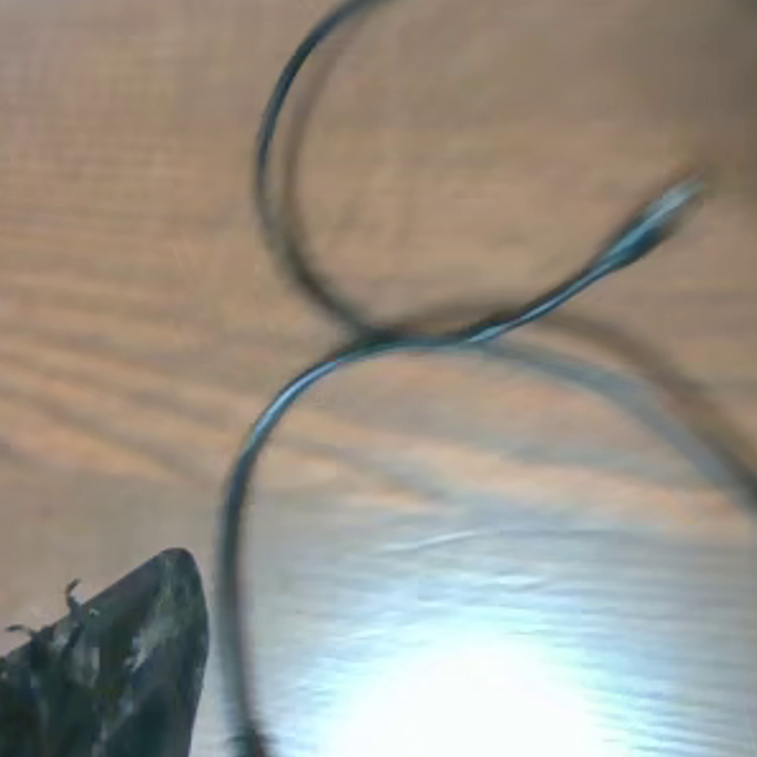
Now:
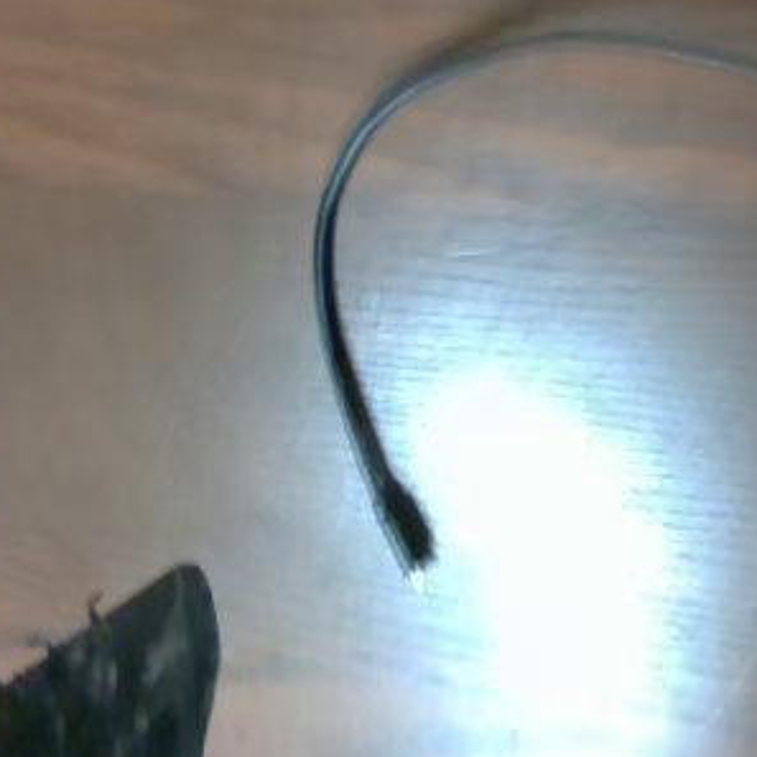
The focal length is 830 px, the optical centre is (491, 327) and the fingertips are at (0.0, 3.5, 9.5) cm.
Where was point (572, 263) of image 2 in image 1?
[480, 562]
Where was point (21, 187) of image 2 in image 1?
[27, 468]
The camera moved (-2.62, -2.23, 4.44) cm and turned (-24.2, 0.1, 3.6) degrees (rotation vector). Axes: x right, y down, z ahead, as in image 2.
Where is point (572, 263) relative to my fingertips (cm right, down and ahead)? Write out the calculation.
Match in image 1: (480, 562)
Lens distortion: small
Corrected for the turn = (480, 562) rotated by (24.2, -0.1, -3.6) degrees = (482, 205)
Disparity in x = 482 - 572 = -90 px
Pixels from centre = 482 - 491 = -9 px
Depth = (focal length · move right - pixels from centre · move ahead) / disparity = (830 · (-2.62) - (-9) · 4.44) / (-90) = (-2174.6 - (-39.96)) / (-90) = -2134.64 / (-90) = 23.7 cm
Right of the camera = (x - centre x) · depth / focal length = (572 - 491) · 23.7 / 830 = 2.3 cm
Down from the camera = (y - centre y) · depth / focal length = (263 - 327) · 23.7 / 830 = -1.8 cm
Offset = (right, down, depth) - fingertips = (2.3, -1.8, 23.7) - (0.0, 3.5, 9.5) = (2.3, -5.3, 14.2) cm
Would the fingertips close on that exact spot? no
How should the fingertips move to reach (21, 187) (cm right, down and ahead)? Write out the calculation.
Match in image 1: (27, 468)
Lens distortion: too large to triangulate
Estimated depth ≈ 26.3 cm
Right of the camera = (x - centre x) · depth / focal length = (21 - 491) · 26.3 / 830 = -14.9 cm
Down from the camera = (y - centre y) · depth / focal length = (187 - 327) · 26.3 / 830 = -4.4 cm
Offset = (right, down, depth) - fingertips = (-14.9, -4.4, 26.3) - (0.0, 3.5, 9.5) = (-14.9, -7.9, 16.8) cm
Would the fingertips close on that exact spot? no
